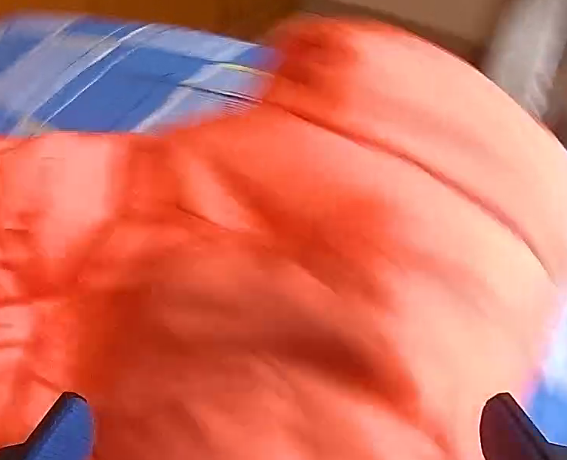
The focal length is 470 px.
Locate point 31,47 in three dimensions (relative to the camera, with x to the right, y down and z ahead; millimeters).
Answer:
(-417, -311, 663)

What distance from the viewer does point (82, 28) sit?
656mm

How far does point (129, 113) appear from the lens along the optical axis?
0.471 m

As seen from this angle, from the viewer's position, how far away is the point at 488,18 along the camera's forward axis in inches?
46.19

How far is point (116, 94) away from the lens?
19.77 inches

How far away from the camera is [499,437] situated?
88mm

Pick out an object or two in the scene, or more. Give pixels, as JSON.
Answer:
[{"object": "jacket", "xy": [256, 339]}]

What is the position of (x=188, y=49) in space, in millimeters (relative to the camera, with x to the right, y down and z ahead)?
(-113, -217, 528)

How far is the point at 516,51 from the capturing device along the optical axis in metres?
0.510

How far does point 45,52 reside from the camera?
2.073 feet

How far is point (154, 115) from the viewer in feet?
1.498
